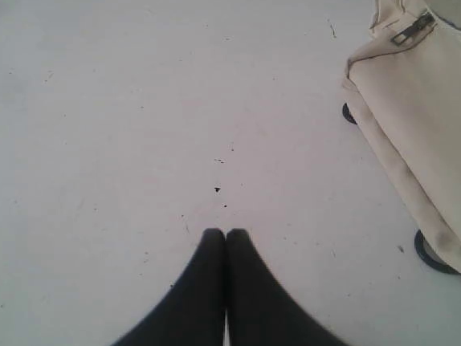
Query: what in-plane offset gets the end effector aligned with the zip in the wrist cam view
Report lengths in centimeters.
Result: 15.8 to the right, 4.3 up
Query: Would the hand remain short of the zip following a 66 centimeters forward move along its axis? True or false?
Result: False
